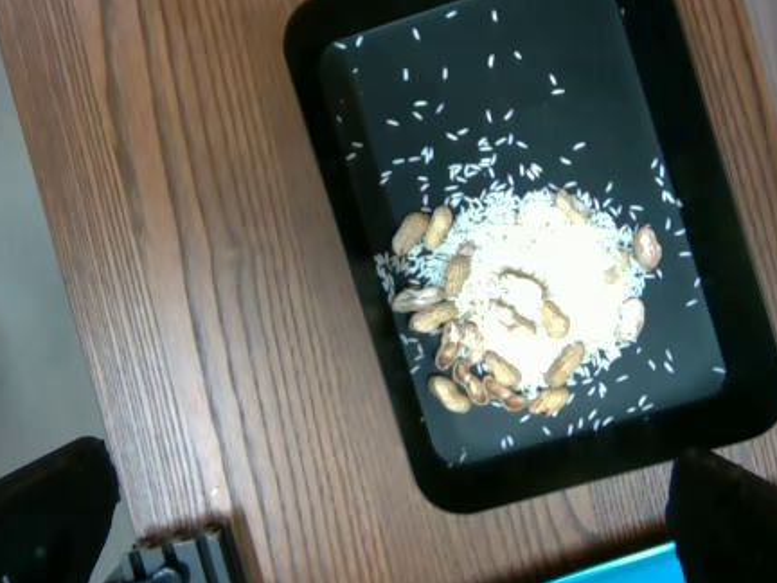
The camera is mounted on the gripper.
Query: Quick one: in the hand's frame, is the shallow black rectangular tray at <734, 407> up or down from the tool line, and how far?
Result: 134 millimeters down
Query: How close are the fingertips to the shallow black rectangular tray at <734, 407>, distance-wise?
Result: about 287 millimeters
